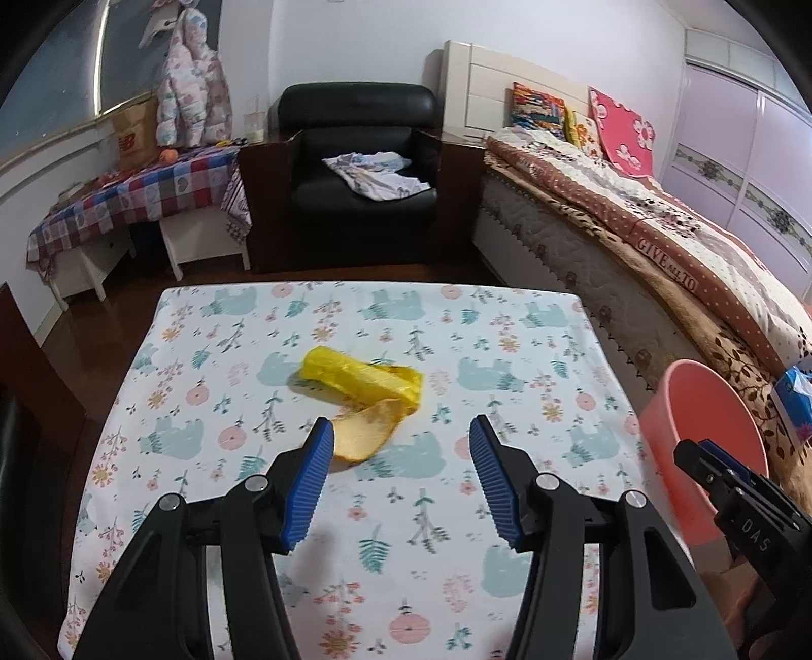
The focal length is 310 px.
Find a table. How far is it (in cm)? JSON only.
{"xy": [533, 325], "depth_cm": 32.8}
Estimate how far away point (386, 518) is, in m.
0.18
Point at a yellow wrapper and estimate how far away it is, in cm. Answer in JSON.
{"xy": [363, 378], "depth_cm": 22.9}
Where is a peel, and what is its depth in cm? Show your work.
Location: (363, 433)
Edge pixels: (362, 409), (377, 452)
Apparent size = √((377 − 362)² + (452 − 409)²) = 46 px
True size ≈ 3.3 cm
Distance from the camera = focal length × true size / apparent size = 310 × 3.3 / 46 = 22.2 cm
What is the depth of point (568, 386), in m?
0.27
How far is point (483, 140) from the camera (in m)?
1.39
